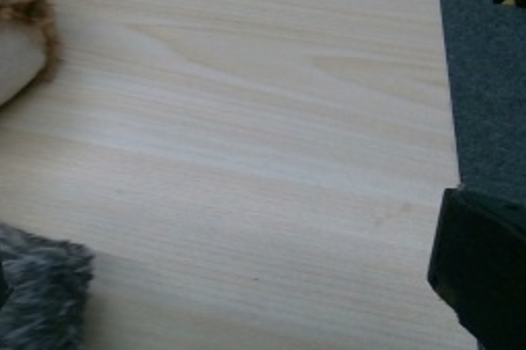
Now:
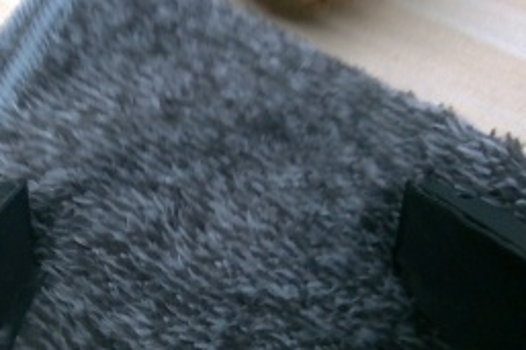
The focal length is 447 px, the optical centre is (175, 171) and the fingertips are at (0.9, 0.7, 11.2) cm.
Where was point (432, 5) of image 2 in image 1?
[48, 123]
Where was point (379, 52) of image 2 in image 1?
out of view
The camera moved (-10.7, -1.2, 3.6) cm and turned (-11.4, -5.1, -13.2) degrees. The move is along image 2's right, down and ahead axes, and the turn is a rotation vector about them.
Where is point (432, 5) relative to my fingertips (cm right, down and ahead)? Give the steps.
Same point in image 1: (48, 123)
Lens distortion: small
Corrected for the turn = (48, 123) rotated by (11.4, 5.1, 13.2) degrees = (110, 8)
Parallax in x = 110 - 432 = -322 px
Pixels from centre = 110 - 175 = -65 px
Depth = (focal length · move right - pixels from centre · move ahead) / parallax = (447 · (-10.7) - (-65) · 3.6) / (-322) = (-4782.9 - (-234)) / (-322) = -4548.9 / (-322) = 14.1 cm
Right of the camera = (x - centre x) · depth / focal length = (432 - 175) · 14.1 / 447 = 8.1 cm
Down from the camera = (y - centre y) · depth / focal length = (5 - 171) · 14.1 / 447 = -5.2 cm
From the fingertips = (right, down, depth) - fingertips = (8.1, -5.2, 14.1) - (0.9, 0.7, 11.2) = (7.2, -5.9, 2.9) cm
Between the fingers? no
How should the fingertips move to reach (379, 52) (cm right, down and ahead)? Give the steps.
Same point in image 1: out of view, so can't triangulate
Depth by eye ≈ 13.3 cm
Right of the camera = (x - centre x) · depth / focal length = (379 - 175) · 13.3 / 447 = 6.1 cm
Down from the camera = (y - centre y) · depth / focal length = (52 - 171) · 13.3 / 447 = -3.5 cm
From the fingertips = (right, down, depth) - fingertips = (6.1, -3.5, 13.3) - (0.9, 0.7, 11.2) = (5.2, -4.2, 2.1) cm
Between the fingers? no
